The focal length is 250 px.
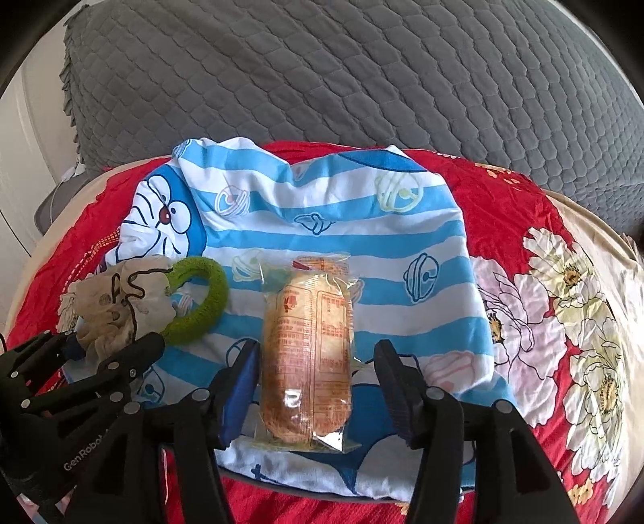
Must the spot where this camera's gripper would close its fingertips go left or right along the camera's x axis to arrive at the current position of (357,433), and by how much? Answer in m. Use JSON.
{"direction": "right", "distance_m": 0.022}

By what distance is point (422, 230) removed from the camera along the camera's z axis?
0.188m

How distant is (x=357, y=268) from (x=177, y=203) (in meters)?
0.184

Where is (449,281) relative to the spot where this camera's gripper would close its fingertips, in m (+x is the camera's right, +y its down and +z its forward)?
(0.083, -0.037, 0.017)

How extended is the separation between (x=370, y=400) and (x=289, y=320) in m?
0.076

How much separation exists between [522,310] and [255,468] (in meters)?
0.235

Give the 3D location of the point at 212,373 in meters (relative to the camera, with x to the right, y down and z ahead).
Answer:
(-0.077, 0.065, 0.157)

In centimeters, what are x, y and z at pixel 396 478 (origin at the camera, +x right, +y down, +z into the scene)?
(3.6, 9.2, 8.4)

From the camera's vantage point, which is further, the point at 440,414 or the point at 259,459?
the point at 259,459

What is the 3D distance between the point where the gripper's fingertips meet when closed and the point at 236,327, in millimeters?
78

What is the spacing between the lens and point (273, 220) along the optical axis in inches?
8.70

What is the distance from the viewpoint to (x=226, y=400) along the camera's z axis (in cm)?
7.4

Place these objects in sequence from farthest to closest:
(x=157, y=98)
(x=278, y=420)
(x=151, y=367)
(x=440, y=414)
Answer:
(x=157, y=98), (x=151, y=367), (x=278, y=420), (x=440, y=414)

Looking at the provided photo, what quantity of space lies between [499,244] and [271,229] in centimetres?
23.6

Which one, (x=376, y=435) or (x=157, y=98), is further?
(x=157, y=98)

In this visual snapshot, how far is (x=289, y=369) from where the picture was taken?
0.106 meters

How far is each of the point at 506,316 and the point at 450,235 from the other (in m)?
0.089

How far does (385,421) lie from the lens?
0.432ft

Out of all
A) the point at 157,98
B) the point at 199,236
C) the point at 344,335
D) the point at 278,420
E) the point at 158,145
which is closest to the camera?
the point at 278,420

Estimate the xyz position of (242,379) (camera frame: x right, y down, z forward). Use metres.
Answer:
(-0.031, 0.039, 0.088)

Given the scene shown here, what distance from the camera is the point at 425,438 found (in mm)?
62

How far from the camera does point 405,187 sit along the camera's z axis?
17.1 centimetres

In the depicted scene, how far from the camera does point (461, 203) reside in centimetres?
24.3

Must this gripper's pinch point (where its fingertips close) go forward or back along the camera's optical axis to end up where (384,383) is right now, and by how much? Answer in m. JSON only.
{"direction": "back", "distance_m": 0.032}

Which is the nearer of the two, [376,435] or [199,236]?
[376,435]

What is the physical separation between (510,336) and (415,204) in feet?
0.442

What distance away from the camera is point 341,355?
4.59 inches
